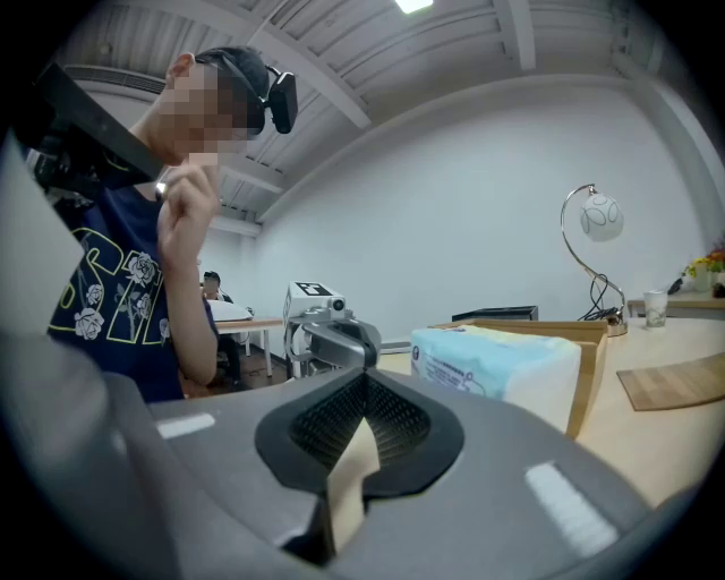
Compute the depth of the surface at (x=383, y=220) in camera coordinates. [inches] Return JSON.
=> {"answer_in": 40.8}
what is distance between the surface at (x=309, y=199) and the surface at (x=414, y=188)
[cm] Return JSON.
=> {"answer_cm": 93.8}
